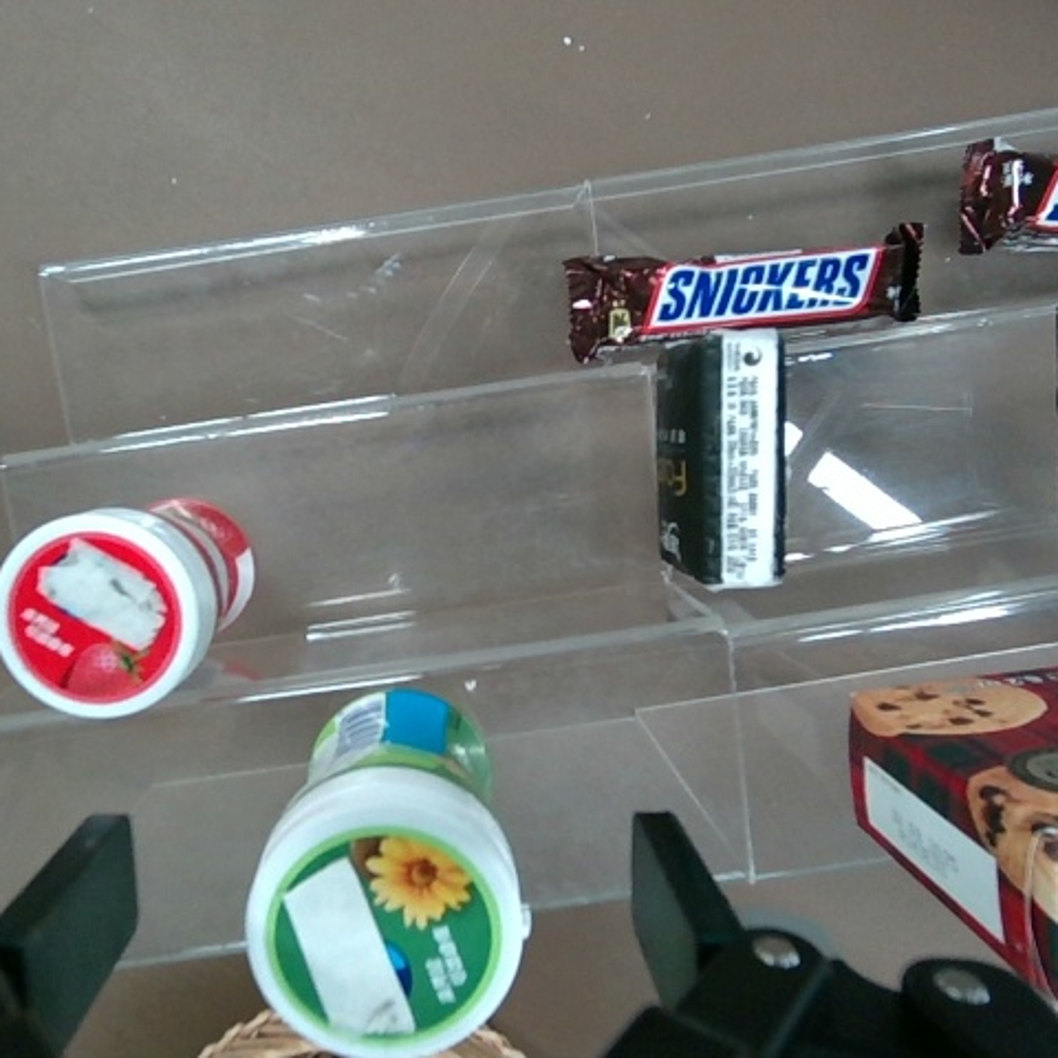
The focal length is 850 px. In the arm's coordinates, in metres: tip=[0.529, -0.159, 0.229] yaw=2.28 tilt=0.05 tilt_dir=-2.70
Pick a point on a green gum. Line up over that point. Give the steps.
Green gum: at (386, 904)
Spot straight below the gripper: (390, 796)
Gap right in the picture ≈ 0.000 m
Gap up in the picture ≈ -0.018 m
Picture right, in the arm's axes = (cos(yaw), sin(yaw)) = (cos(2.28), sin(2.28)) = (-0.651, 0.759)
Picture up, in the arm's axes = (-sin(yaw), cos(yaw)) = (-0.759, -0.651)
Move = gap right × picture right + gap up × picture up = 0.000 × (-0.651, 0.759) + (-0.018) × (-0.759, -0.651) = (0.014, 0.012) m
Goal = tip + move = (0.529, -0.159) + (0.014, 0.012) = (0.543, -0.147) m
Length of the move = √(0.014² + 0.012²) = 0.018 m
Lined up to begin with (within 0.02 m)? 0.018 < 0.02, so yes
